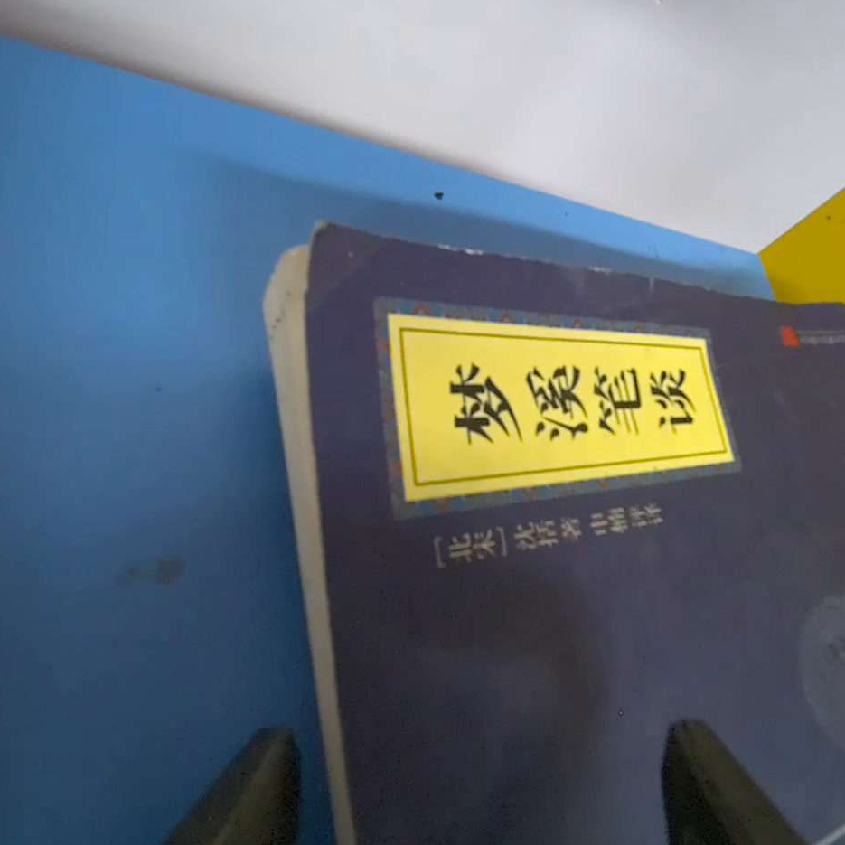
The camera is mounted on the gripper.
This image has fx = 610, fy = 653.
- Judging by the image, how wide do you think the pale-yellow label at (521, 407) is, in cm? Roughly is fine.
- Around 3 centimetres, I'd say.
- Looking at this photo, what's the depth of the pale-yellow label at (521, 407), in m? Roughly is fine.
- It's about 0.12 metres away.
